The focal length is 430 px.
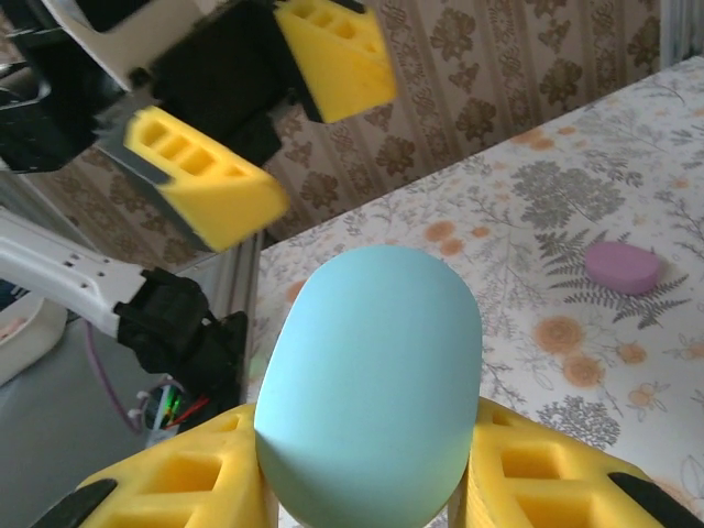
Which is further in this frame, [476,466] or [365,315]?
[365,315]

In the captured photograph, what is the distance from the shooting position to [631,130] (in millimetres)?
541

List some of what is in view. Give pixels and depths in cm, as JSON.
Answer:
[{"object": "case", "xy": [369, 385], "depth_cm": 7.7}]

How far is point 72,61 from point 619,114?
0.62 metres

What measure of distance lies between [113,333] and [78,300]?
45 millimetres

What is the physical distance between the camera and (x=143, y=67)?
0.18m

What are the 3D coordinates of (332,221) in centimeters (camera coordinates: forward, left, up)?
(68.3, 3.6, 6.7)

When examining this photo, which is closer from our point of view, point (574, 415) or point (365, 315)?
point (365, 315)

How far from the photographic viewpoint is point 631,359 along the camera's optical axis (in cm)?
33.4

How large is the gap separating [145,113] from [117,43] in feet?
0.12

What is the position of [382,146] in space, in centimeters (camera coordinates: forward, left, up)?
(71.1, -4.5, 19.3)

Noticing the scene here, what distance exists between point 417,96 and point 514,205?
0.26 metres

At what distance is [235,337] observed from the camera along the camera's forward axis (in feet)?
1.81

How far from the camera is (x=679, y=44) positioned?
0.65m

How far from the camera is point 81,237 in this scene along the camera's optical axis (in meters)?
0.73

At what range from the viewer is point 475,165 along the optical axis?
24.83 inches

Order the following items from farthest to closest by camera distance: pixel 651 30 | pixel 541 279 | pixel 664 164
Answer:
pixel 651 30 > pixel 664 164 > pixel 541 279

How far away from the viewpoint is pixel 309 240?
673 millimetres
